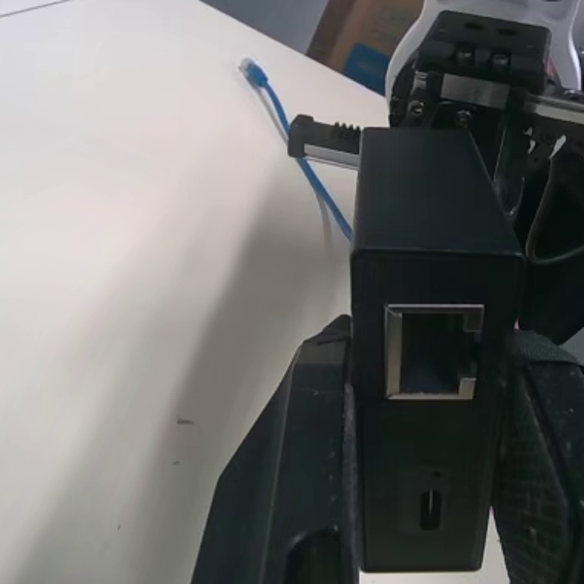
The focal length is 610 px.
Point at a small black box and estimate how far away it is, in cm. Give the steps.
Pixel: (438, 263)
Edges: (352, 349), (504, 351)
Size in the image = sqrt((504 - 352)^2 + (351 - 349)^2) = 152 px
Physical size ≈ 1.9 cm
Distance from the camera = focal length * physical size / size in the image = 610 * 1.9 / 152 = 7.6 cm
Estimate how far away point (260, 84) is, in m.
0.48
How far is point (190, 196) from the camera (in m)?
0.33
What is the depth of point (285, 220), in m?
0.35
